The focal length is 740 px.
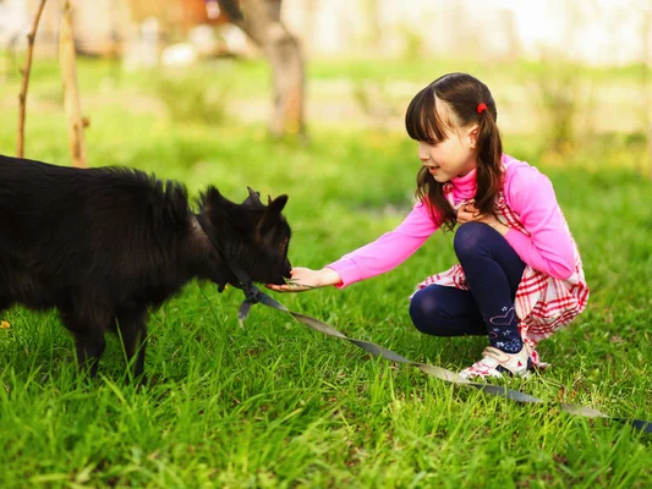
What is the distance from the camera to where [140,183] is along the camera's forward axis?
261 centimetres

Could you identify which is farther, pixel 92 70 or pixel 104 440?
pixel 92 70

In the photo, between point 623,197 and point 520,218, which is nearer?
point 520,218

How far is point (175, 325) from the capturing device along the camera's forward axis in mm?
3271

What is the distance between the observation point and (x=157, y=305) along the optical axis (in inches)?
105

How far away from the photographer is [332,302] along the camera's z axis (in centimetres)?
399

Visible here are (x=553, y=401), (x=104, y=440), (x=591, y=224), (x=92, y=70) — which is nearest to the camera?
(x=104, y=440)

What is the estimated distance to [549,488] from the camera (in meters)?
2.30

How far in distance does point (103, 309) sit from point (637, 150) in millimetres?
8150

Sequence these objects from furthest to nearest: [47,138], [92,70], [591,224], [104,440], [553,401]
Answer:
[92,70] > [47,138] > [591,224] > [553,401] > [104,440]

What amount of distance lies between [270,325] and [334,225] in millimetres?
2827

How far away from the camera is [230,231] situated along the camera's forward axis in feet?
8.72

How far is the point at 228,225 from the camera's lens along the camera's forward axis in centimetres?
265

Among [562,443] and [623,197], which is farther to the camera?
[623,197]

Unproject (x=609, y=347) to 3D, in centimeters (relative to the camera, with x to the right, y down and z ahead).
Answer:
(138, 50, 360)

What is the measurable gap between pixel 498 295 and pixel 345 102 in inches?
498

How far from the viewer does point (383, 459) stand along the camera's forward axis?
2.39 metres

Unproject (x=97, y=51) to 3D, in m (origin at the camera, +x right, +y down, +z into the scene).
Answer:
(-7.70, -6.48, 24.83)

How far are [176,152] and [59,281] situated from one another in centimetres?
569

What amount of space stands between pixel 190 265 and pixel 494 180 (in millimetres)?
1256

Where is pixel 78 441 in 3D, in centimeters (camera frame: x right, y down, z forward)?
(-73, 58, 218)

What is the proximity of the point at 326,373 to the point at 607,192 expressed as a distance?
5.44 meters

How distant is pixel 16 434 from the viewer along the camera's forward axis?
2186 mm
